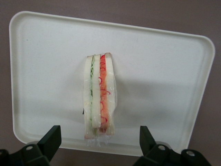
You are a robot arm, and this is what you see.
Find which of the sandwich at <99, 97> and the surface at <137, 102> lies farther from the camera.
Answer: the surface at <137, 102>
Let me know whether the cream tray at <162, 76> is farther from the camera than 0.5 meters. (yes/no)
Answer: no
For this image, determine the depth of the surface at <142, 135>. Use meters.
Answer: 0.136 meters
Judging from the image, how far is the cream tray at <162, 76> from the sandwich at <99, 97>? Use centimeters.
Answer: 14.2 centimeters
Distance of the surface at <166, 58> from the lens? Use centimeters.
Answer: 25.9 centimeters
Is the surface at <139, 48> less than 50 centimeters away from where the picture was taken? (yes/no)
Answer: yes
